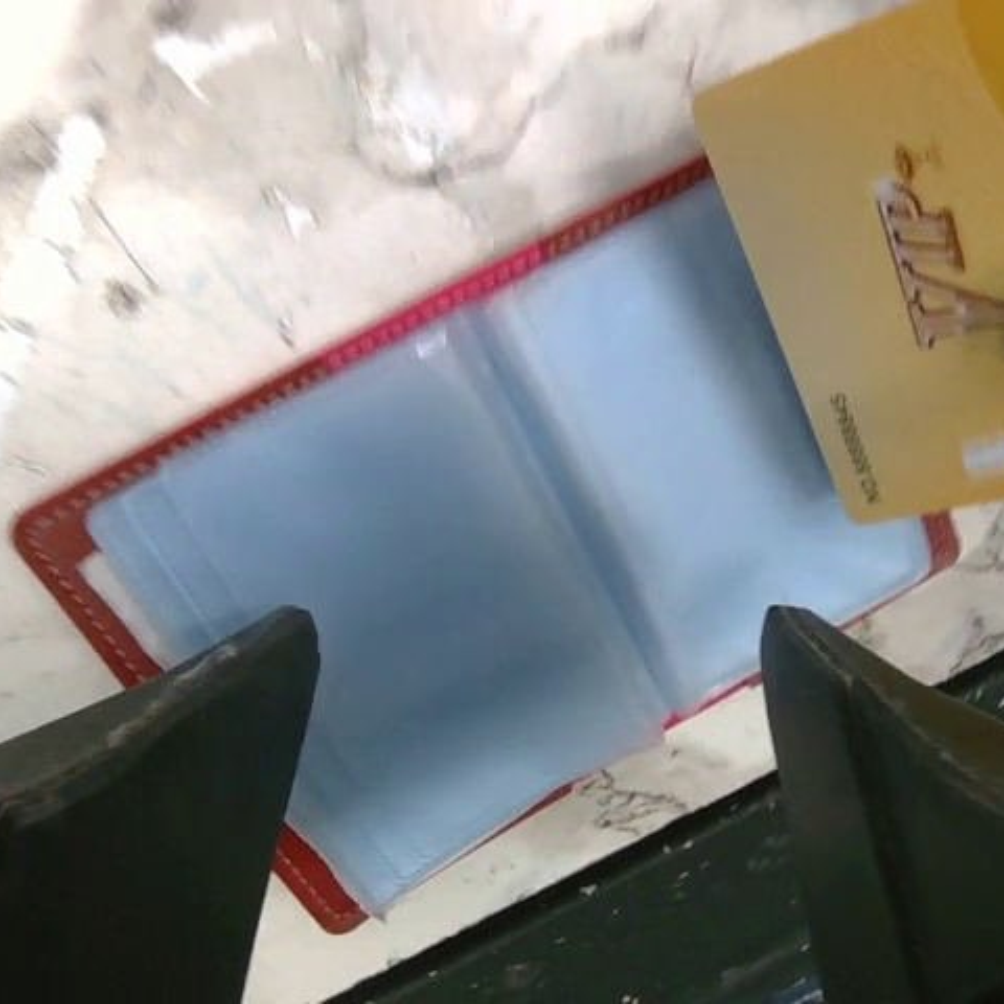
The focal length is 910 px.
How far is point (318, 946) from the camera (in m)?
0.190
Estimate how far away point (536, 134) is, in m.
0.157
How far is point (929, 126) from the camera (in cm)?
13.0
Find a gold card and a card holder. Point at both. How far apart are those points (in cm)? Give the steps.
Gold card: pixel (919, 151), depth ≈ 13.2 cm
Card holder: pixel (519, 482), depth ≈ 16.7 cm
Difference across the image ≈ 7.7 cm
Depth difference = 16.7 - 13.2 = 3.5 cm
Straight-line distance = sqrt(difference across the image^2 + depth difference^2) = sqrt(7.7^2 + 3.5^2) = 8.5 cm
